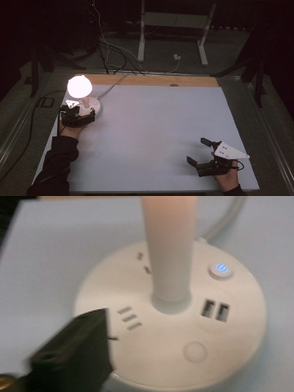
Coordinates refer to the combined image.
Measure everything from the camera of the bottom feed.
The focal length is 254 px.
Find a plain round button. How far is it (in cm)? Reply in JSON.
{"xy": [195, 351], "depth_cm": 13.5}
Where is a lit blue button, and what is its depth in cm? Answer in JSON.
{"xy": [221, 268], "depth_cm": 16.8}
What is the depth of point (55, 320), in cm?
18.0
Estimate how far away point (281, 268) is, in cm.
21.4
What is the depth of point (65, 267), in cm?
20.8
